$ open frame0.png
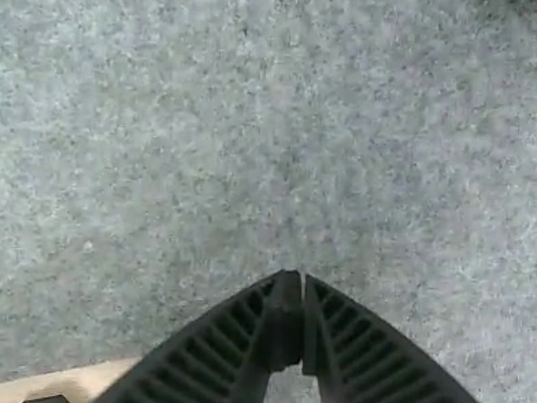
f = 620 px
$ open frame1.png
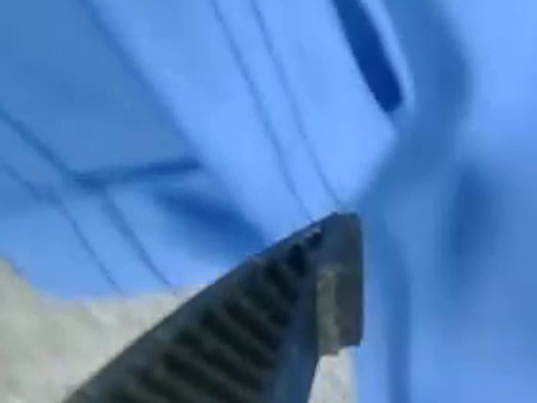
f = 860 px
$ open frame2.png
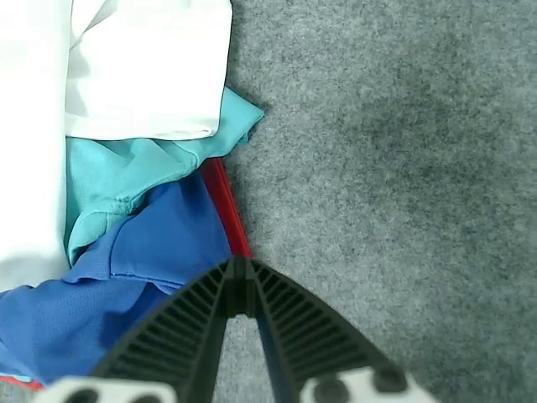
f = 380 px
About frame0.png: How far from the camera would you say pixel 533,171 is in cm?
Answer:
20.7 cm or so.
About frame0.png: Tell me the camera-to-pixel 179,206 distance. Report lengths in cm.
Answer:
Close to 21.0 cm.
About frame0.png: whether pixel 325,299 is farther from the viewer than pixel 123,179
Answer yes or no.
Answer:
No.
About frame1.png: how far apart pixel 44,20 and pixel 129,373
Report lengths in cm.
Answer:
Estimated: 7.2 cm.
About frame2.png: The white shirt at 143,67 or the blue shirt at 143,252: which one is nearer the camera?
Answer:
Pretty sure it's the blue shirt.
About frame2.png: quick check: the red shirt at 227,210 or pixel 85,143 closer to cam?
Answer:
I'd say pixel 85,143.
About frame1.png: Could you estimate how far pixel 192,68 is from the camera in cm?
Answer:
It's roughly 14.9 cm from the lens.
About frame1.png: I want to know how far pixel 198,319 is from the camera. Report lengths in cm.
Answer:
The depth is 10.7 cm.
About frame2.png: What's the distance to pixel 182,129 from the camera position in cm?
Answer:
I'd estimate 22.3 cm.
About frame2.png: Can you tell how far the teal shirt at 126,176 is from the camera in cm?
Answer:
About 20.4 cm from the camera.
